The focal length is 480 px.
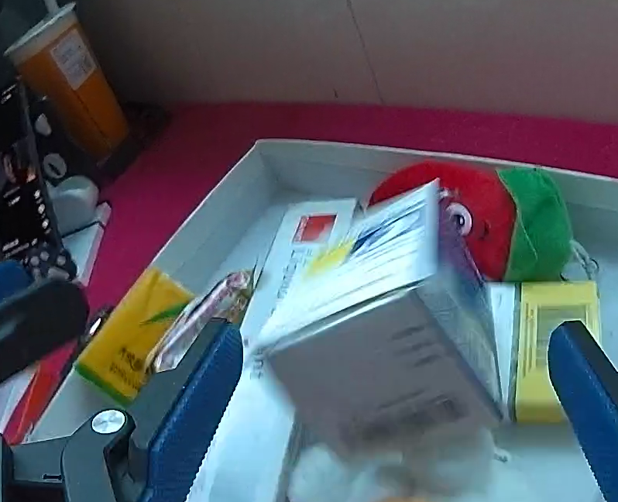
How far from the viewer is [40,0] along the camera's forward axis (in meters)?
0.398

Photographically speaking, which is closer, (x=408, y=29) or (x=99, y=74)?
(x=408, y=29)

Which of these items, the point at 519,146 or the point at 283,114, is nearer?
the point at 519,146

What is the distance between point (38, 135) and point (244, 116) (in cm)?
18.8

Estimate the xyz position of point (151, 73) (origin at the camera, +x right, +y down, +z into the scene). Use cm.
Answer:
(-20.0, -21.0, 53.7)

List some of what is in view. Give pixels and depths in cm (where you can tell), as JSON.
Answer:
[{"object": "red-green plush", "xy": [478, 215], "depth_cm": 18.8}, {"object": "blurred blue-and-white carton", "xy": [393, 324]}]

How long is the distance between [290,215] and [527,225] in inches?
5.50

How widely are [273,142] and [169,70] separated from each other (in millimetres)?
297

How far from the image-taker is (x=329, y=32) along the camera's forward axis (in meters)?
0.380

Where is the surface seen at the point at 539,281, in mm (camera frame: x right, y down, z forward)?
(94, 14, 181)

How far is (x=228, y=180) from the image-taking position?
0.288 meters

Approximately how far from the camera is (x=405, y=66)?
369mm

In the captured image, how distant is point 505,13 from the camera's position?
0.958ft

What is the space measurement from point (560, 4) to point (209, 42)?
1.113ft

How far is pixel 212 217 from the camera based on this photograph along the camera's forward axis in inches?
11.09

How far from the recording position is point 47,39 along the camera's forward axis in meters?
0.368

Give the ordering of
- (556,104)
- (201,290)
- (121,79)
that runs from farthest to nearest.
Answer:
(121,79) → (556,104) → (201,290)

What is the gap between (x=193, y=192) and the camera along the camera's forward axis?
0.355m
